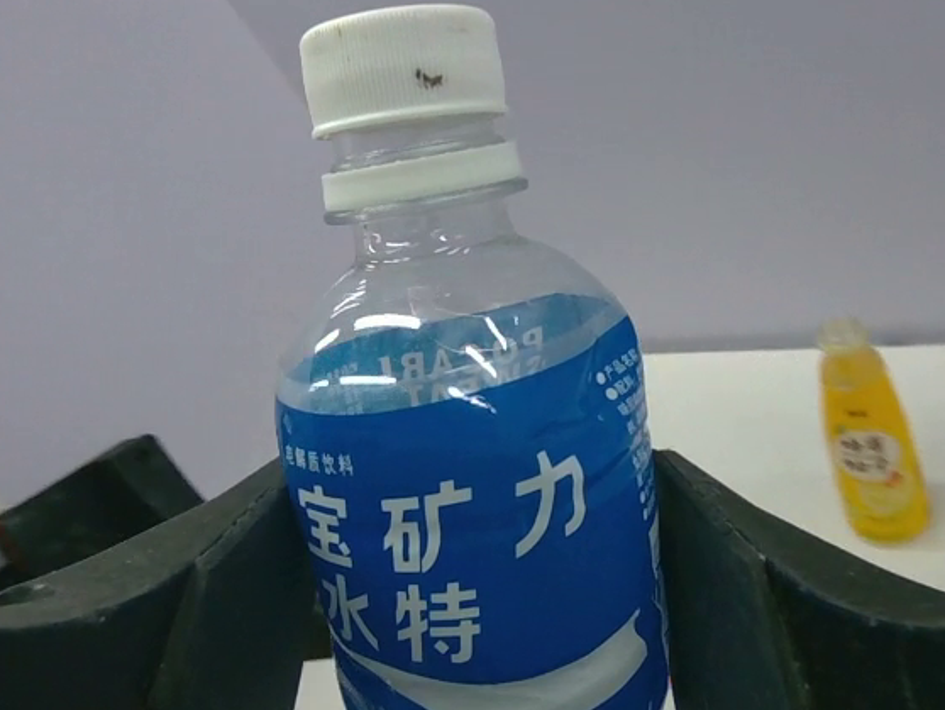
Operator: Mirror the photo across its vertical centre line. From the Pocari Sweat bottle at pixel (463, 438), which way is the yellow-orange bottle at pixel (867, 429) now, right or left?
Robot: left
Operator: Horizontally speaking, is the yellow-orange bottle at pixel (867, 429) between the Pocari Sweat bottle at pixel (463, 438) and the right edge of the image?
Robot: yes
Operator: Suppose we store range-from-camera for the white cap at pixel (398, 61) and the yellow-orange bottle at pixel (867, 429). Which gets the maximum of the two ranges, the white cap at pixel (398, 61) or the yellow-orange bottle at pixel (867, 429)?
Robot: the yellow-orange bottle
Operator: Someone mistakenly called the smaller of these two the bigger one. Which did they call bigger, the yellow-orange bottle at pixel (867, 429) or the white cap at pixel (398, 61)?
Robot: the white cap
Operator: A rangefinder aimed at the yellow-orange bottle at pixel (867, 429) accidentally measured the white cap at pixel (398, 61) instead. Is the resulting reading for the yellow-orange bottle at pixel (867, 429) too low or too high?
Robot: too low
